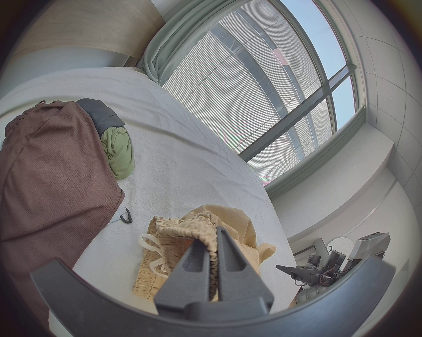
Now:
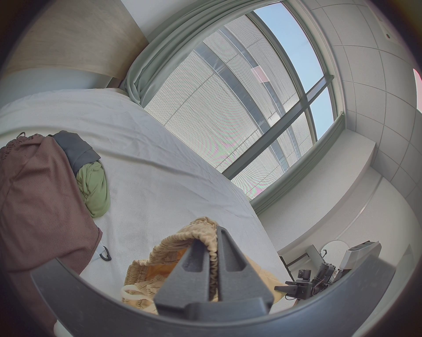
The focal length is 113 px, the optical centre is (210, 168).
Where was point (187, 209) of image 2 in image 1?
[207, 181]
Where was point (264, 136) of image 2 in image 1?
[281, 121]
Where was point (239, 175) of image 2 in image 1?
[254, 159]
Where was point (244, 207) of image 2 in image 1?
[259, 190]
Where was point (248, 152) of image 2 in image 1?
[266, 135]
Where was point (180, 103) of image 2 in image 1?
[198, 81]
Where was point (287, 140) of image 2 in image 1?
[305, 129]
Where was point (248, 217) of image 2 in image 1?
[262, 199]
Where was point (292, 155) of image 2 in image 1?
[309, 145]
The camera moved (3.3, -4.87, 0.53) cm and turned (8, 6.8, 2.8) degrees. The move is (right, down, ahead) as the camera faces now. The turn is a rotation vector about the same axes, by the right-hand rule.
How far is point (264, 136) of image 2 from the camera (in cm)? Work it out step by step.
Same point in image 1: (281, 121)
Lens distortion: too large to triangulate
Estimated depth ≈ 142.2 cm
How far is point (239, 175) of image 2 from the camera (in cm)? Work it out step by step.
Same point in image 1: (254, 159)
Lens distortion: small
With the camera's turn undone = (254, 159) rotated by (-8, -6.8, -2.8) degrees = (239, 173)
Shift in y = 173 - 175 = -2 px, too small to triangulate
Estimated depth ≈ 157.6 cm
